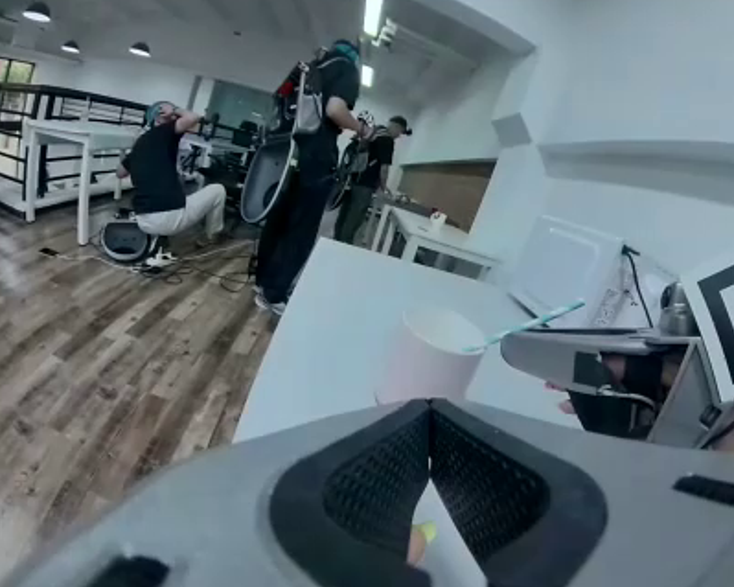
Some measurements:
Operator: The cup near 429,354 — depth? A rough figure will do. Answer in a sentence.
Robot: Along the camera's viewing axis, the cup near 429,354 is 210 millimetres out.
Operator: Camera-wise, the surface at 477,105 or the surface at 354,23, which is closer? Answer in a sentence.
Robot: Between the surface at 477,105 and the surface at 354,23, the one closer to the camera is the surface at 477,105.
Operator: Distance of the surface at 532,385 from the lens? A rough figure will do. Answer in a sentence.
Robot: The surface at 532,385 sits 350 millimetres from the camera.
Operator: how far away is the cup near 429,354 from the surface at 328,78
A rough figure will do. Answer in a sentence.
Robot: The direct distance between the surface at 328,78 and the cup near 429,354 works out to 1532 millimetres.
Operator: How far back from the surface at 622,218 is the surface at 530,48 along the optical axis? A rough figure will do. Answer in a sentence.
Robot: Taking the surface at 622,218 as the reference, the surface at 530,48 is farther away by 333 millimetres.
